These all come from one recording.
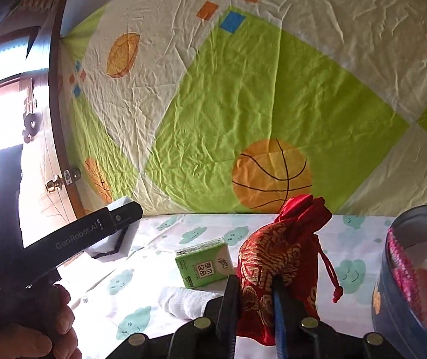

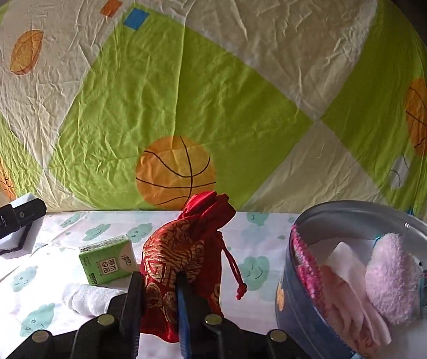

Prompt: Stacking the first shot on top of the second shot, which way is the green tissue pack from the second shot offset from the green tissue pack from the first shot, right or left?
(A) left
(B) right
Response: (A) left

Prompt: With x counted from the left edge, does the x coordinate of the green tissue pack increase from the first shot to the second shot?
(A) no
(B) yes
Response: (A) no

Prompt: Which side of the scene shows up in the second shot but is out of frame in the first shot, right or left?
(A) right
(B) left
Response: (A) right

